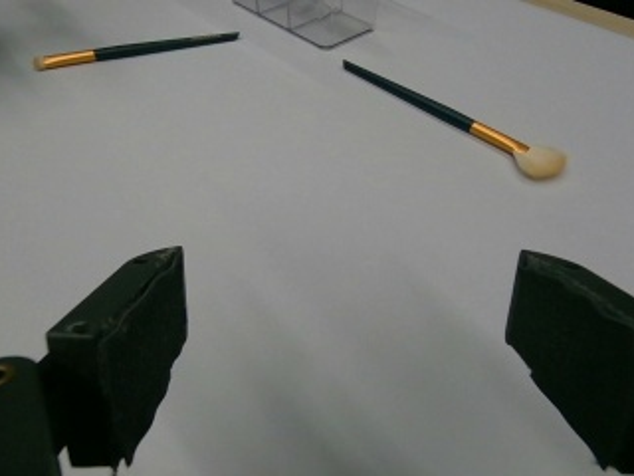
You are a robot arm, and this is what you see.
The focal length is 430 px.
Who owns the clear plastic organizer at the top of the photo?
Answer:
Can't tell from the photo.
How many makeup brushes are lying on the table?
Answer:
There are two makeup brushes on the table.
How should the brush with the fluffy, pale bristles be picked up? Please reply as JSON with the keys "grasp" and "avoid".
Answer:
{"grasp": "the dark handle, gently", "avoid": "squeezing or bending the pale bristles"}
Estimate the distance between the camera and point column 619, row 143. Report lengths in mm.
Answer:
261 millimetres, roughly.
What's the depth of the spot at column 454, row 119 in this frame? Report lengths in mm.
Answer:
270 millimetres from the camera.
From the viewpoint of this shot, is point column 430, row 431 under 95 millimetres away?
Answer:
no
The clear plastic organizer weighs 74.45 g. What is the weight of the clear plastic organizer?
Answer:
The clear plastic organizer weighs 74.45 g.
